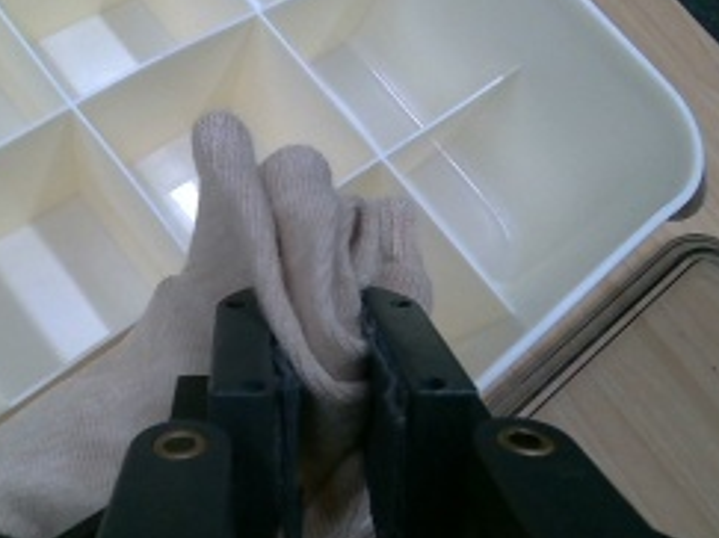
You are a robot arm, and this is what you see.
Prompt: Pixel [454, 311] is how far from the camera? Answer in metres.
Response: Somewhere near 0.202 metres.

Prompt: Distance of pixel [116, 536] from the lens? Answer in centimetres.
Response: Maybe 5.2 centimetres.

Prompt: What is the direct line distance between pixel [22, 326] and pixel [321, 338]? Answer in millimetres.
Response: The distance is about 129 millimetres.

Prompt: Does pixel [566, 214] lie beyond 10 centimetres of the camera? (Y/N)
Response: Y

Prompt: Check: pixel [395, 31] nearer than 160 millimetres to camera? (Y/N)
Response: N

